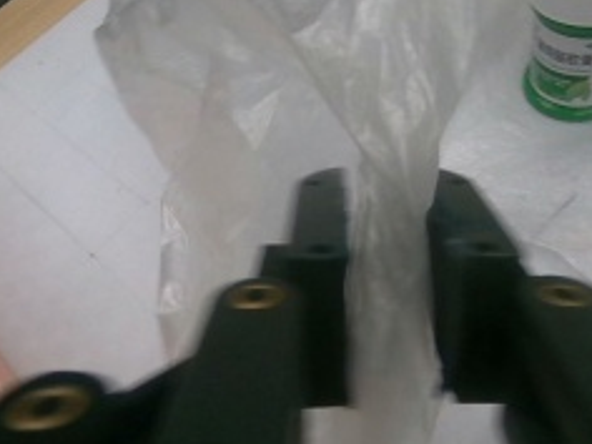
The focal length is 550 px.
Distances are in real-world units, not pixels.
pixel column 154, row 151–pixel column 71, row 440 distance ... 19cm
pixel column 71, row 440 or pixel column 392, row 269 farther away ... pixel column 392, row 269
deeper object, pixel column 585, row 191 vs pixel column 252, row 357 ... pixel column 585, row 191
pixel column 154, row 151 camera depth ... 24cm
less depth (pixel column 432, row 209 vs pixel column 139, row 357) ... pixel column 432, row 209
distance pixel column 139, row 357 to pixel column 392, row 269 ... 12cm
